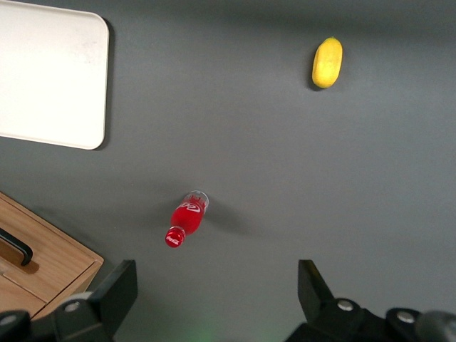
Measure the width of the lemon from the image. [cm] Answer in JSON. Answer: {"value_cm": 5.0}
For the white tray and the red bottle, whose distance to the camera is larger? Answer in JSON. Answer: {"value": "white tray"}
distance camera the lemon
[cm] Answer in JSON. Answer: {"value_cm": 49.6}
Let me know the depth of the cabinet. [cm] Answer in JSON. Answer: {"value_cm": 54.1}
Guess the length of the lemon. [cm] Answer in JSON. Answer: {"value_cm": 9.3}
